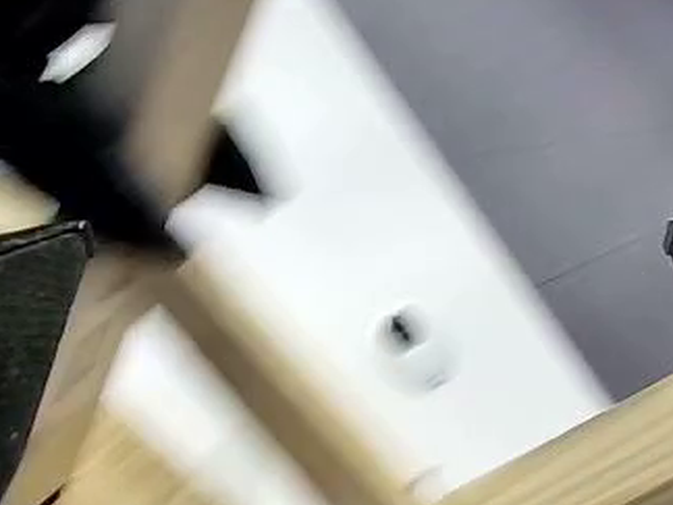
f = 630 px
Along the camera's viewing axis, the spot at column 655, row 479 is 14 cm out.
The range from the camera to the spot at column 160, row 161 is 19 cm.
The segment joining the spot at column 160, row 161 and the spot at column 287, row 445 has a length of 10 cm.
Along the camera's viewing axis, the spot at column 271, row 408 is 20 cm out.
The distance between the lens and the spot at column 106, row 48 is 18 cm.
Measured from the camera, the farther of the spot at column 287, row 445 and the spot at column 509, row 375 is the spot at column 509, row 375.
